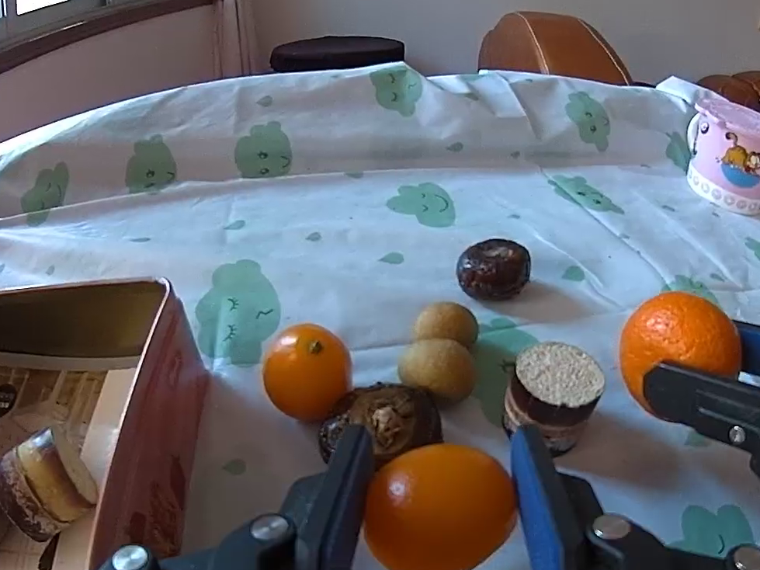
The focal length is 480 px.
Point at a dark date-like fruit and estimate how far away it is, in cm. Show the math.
Position in the image: (494, 268)
Edges: (456, 269), (529, 269)
Size in the image = 529 - 456 = 73 px
Actual size ≈ 3.6 cm
Distance = focal length × actual size / size in the image = 480 × 3.6 / 73 = 23.7 cm
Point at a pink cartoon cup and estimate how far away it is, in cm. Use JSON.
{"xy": [736, 145], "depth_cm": 33.0}
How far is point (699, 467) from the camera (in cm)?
16.4
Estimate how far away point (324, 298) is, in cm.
22.3
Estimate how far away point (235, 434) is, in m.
0.163
